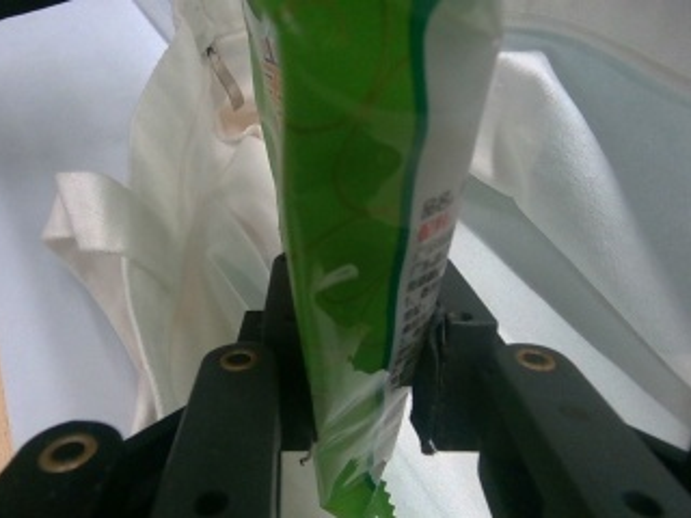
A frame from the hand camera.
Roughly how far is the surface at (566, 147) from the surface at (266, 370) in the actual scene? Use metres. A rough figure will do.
0.16 m

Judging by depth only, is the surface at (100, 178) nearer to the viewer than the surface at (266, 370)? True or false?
false

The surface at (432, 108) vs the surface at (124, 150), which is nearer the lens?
the surface at (432, 108)

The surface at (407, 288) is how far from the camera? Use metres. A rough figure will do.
0.07 m

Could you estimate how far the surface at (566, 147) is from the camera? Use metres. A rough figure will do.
0.19 m

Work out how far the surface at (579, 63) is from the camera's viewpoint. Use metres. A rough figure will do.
0.19 m

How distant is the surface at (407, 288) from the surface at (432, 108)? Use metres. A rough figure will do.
0.03 m

